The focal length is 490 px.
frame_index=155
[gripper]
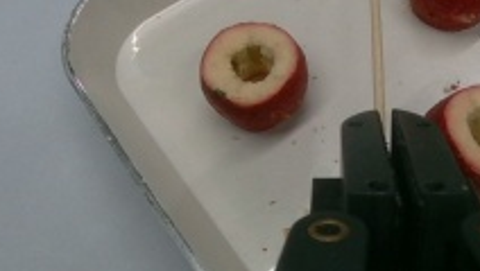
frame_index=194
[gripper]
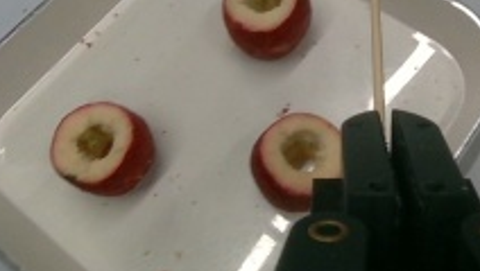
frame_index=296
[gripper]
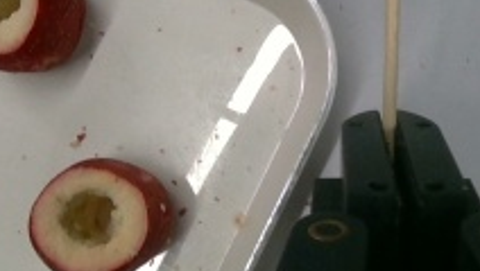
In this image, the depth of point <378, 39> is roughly 13 cm.
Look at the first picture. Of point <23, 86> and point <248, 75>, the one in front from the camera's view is point <248, 75>.
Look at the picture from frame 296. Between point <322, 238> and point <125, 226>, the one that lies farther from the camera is point <125, 226>.
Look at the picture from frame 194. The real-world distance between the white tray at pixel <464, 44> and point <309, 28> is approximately 6 cm.
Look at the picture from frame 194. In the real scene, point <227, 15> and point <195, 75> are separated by 3 cm, point to point.
